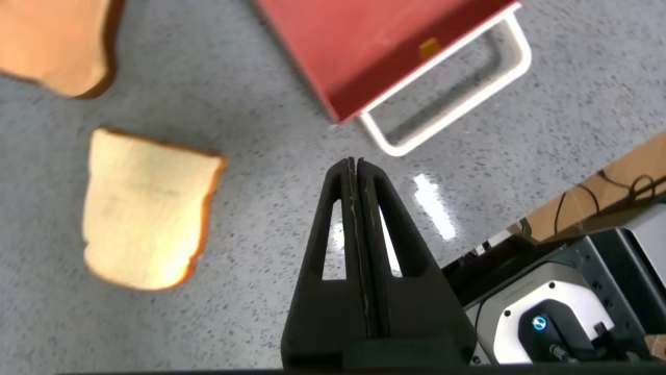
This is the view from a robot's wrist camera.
Question: how wide would u say the white bread slice near (x=153, y=178) is
Use centimetres. Just the number.
Answer: 10.3

Question: depth from camera for the handle near (x=465, y=103)
Use centimetres. Just the number.
Answer: 28.3

Question: Estimate depth: the white bread slice near (x=153, y=178). Use centimetres. Just the number.
Answer: 28.4

